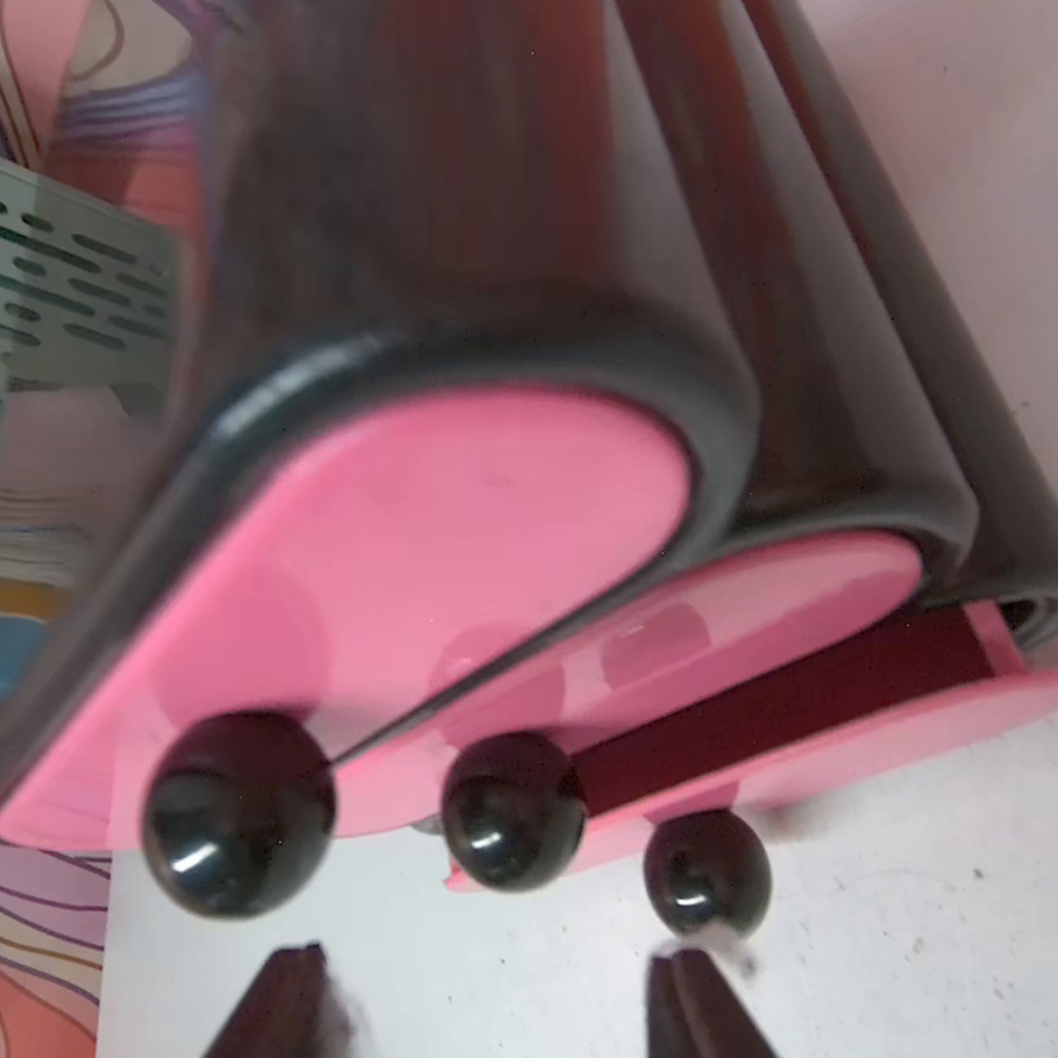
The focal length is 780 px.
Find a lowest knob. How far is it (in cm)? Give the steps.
Position in the image: (704, 868)
Edges: (644, 872), (771, 872)
Size in the image = 771 - 644 = 127 px
True size ≈ 2.9 cm
Distance from the camera = focal length × true size / size in the image = 780 × 2.9 / 127 = 17.8 cm
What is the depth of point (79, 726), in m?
0.12
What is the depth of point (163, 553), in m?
0.09
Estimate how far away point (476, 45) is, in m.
0.08
